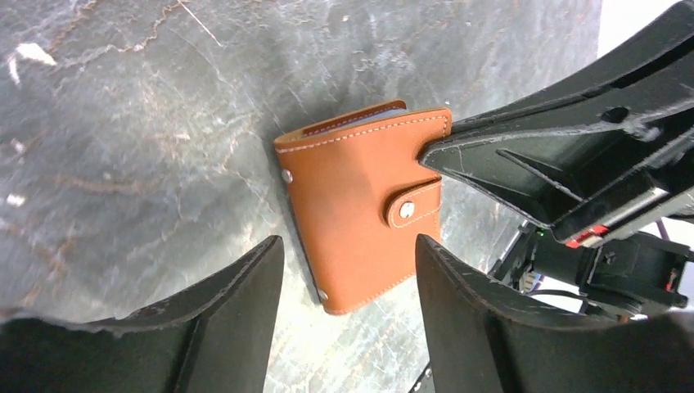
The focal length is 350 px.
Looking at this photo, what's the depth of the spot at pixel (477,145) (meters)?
About 0.163 meters from the camera.
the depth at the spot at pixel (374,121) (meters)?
That's 0.155 meters.
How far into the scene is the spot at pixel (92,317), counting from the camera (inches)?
Close to 4.9 inches.
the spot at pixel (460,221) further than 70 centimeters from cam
no
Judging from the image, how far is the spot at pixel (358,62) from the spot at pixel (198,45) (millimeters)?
83 millimeters
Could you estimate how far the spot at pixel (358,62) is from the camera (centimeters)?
I'd estimate 18.4 centimeters.
